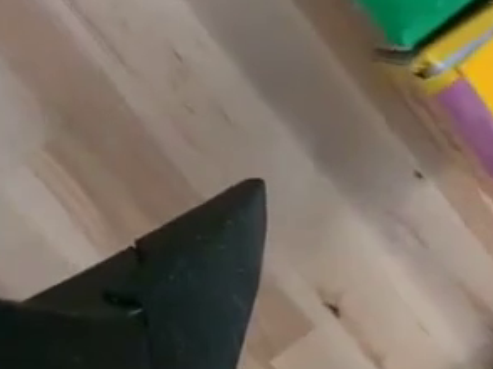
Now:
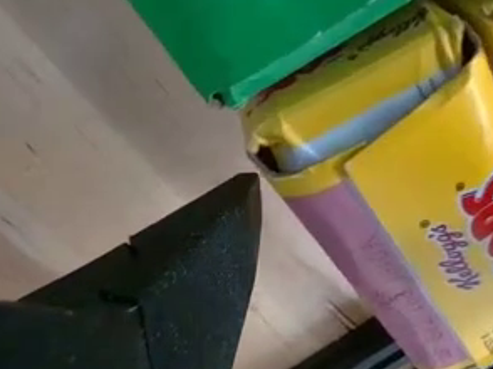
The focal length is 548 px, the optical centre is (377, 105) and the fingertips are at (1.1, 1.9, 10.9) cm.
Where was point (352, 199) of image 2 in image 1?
[466, 87]
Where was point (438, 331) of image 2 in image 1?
out of view
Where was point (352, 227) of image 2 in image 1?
[468, 107]
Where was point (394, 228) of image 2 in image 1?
[491, 106]
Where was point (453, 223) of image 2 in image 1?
out of view
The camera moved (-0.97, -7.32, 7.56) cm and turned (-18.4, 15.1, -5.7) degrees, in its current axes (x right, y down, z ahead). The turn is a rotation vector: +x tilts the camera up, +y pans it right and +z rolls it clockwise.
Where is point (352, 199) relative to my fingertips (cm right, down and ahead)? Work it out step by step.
In image 1: (466, 87)
Lens distortion: small
Without the rotation = (466, 87) rotated by (18.4, -15.1, 5.7) degrees = (331, -95)
Disparity in y = -95 − 199 = -294 px
Pixels from centre = -95 − 105 = -200 px
Depth = (focal length × move down − pixels from centre × move ahead) ÷ disparity = (548 × (-7.32) − (-200) × 7.56) ÷ (-294) = (-4011.36 − (-1512)) ÷ (-294) = -2499.36 ÷ (-294) = 8.5 cm
Right of the camera = (x − centre x) × depth ÷ focal length = (352 − 377) × 8.5 ÷ 548 = -0.4 cm
Down from the camera = (y − centre y) × depth ÷ focal length = (199 − 105) × 8.5 ÷ 548 = 1.5 cm
From the fingertips = (right, down, depth) − fingertips = (-0.4, 1.5, 8.5) − (1.1, 1.9, 10.9) = (-1.5, -0.4, -2.4) cm
Between the fingers? maybe
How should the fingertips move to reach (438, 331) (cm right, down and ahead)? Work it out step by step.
In image 1: out of view, so can't triangulate
Depth ≈ 10.6 cm
Right of the camera = (x − centre x) × depth ÷ focal length = (438 − 377) × 10.6 ÷ 548 = 1.2 cm
Down from the camera = (y − centre y) × depth ÷ focal length = (331 − 105) × 10.6 ÷ 548 = 4.4 cm
From the fingertips = (right, down, depth) − fingertips = (1.2, 4.4, 10.6) − (1.1, 1.9, 10.9) = (0.1, 2.5, -0.3) cm
Between the fingers? no
